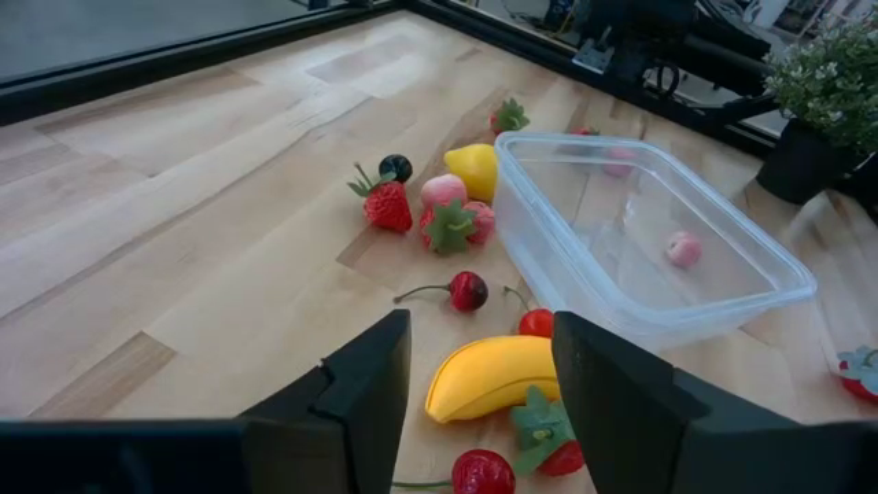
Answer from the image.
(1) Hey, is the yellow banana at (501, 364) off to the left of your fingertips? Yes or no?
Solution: No.
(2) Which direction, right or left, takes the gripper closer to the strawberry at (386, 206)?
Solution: Left.
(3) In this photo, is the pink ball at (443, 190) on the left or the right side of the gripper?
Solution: Left.
